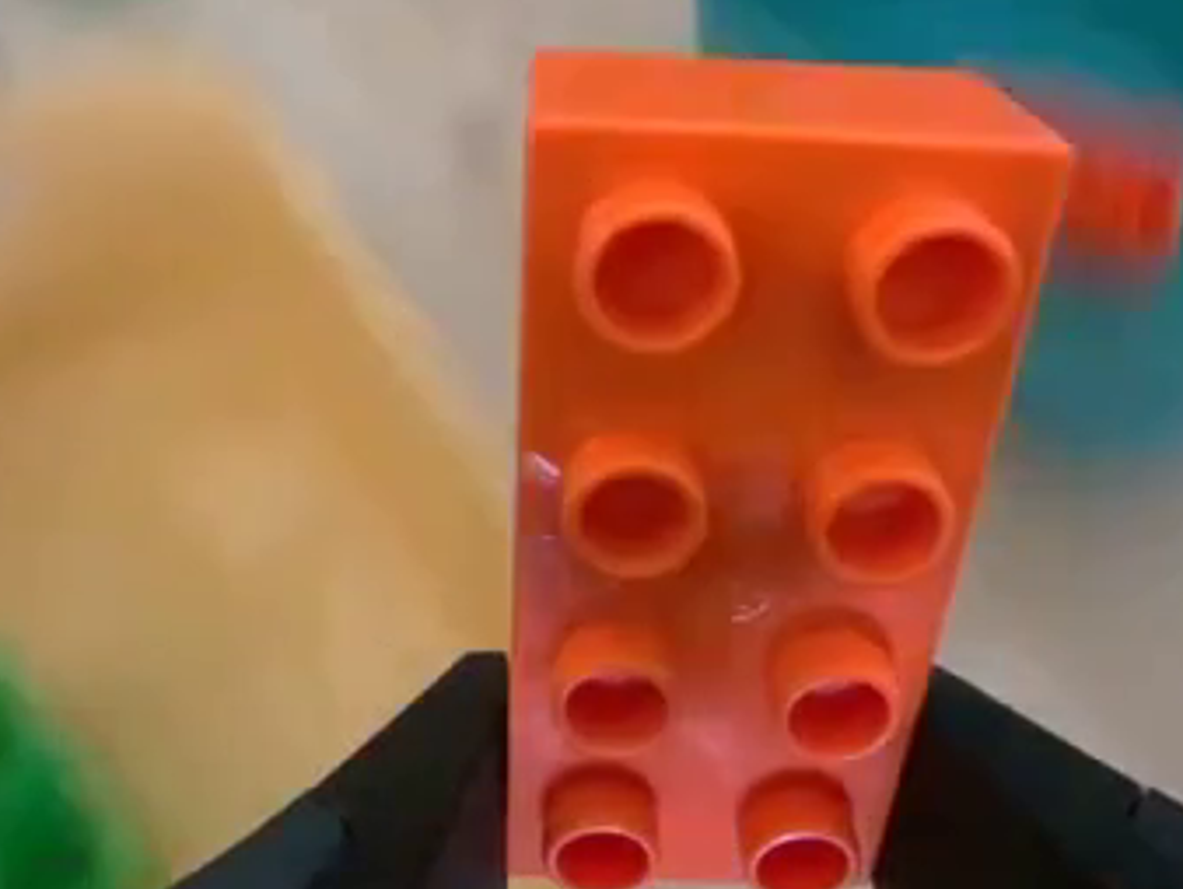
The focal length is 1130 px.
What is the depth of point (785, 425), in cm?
7.2
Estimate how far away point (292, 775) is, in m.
0.245
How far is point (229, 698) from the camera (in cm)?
25.4
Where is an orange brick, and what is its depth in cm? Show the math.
Location: (785, 491)
Edge pixels: (520, 468), (978, 490)
Apparent size = √((978 - 520)² + (490 - 468)²) = 459 px
Actual size ≈ 3.0 cm
Depth = focal length · actual size / apparent size = 1130 · 3.0 / 459 = 7.4 cm
